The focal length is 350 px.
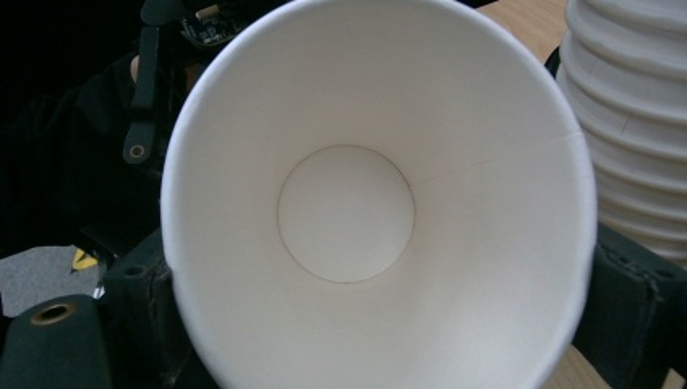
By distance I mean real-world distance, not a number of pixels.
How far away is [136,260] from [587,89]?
0.138 m

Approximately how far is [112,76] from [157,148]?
0.611 ft

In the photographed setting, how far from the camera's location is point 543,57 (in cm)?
36.5

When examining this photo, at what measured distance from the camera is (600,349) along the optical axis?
0.069m

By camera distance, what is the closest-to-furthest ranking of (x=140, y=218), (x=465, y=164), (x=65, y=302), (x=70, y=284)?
(x=65, y=302), (x=465, y=164), (x=140, y=218), (x=70, y=284)

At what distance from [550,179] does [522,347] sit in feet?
0.113

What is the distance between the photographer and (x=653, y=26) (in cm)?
8.9

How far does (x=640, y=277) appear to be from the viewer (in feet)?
0.195

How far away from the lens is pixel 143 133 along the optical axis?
0.121m

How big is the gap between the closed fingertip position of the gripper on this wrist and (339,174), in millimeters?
16

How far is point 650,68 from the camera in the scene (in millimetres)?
94

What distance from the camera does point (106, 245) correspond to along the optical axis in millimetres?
440

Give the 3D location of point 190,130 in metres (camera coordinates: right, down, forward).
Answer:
(-0.026, -0.011, 0.061)

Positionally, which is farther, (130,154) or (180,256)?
(130,154)

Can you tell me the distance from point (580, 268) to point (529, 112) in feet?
0.105

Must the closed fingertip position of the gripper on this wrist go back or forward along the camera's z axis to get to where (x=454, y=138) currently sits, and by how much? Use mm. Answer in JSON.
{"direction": "back", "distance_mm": 25}

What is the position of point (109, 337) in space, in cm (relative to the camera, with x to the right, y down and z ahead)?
(-3.6, 2.2, 5.4)

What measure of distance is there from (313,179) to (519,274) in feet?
0.207

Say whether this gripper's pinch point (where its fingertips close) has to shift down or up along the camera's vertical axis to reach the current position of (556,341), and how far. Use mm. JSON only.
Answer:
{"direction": "down", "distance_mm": 21}

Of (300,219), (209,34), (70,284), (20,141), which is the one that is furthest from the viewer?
(70,284)

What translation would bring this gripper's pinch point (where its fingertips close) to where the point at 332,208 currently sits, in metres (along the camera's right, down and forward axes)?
(-0.012, -0.002, 0.004)

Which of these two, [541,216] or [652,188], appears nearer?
[541,216]

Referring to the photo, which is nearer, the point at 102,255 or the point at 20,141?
the point at 20,141

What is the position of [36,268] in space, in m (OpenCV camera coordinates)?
(-1.090, 0.264, 1.244)

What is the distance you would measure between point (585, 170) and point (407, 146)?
0.148 ft

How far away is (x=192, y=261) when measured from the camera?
2.50 inches

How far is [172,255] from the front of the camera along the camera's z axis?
6.0 cm
